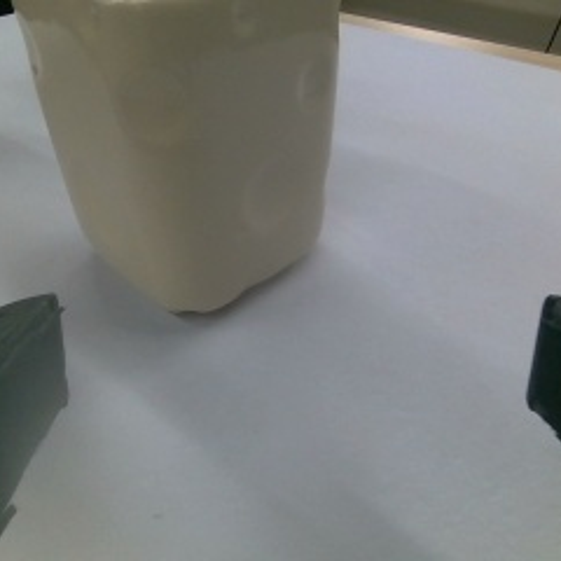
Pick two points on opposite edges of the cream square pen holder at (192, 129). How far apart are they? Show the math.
Physical size: about 9.3 cm
Edge pixels: (57, 156), (328, 156)
Size in the image = 328 - 57 = 271 px
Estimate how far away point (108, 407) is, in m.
0.160
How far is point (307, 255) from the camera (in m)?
0.214
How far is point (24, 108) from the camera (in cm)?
33.3
